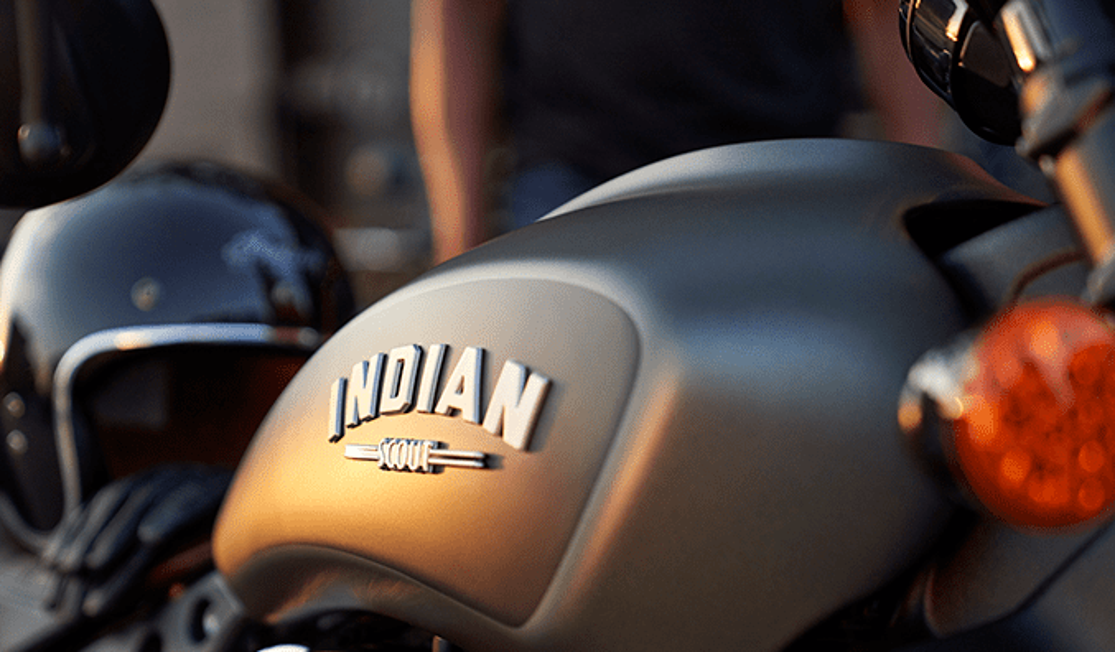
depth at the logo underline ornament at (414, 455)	0.946 metres
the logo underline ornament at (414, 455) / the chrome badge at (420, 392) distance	0.036 metres
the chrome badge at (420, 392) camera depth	0.948 metres
